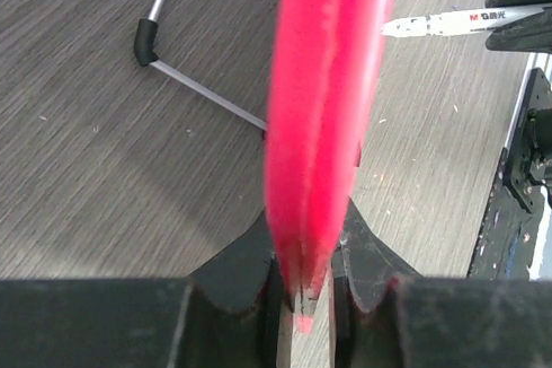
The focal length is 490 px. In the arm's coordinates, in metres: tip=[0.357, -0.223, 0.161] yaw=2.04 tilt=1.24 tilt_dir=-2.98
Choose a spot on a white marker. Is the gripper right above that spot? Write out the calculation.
White marker: pixel (464, 22)
Where the gripper would land: (129, 229)
Offset right in the picture ≈ 0.077 m
Offset up in the picture ≈ 0.083 m
Picture right, in the arm's axes = (cos(yaw), sin(yaw)) = (cos(2.04), sin(2.04)) = (-0.452, 0.892)
Picture up, in the arm's axes = (-sin(yaw), cos(yaw)) = (-0.892, -0.452)
Move = offset right × picture right + offset up × picture up = 0.077 × (-0.452, 0.892) + 0.083 × (-0.892, -0.452) = (-0.109, 0.031) m
New position = tip + move = (0.357, -0.223) + (-0.109, 0.031) = (0.248, -0.192) m
Distance to move = √((-0.109)² + 0.031²) = 0.113 m
Lined up (within 0.02 m)? 0.113 ≥ 0.02, so no
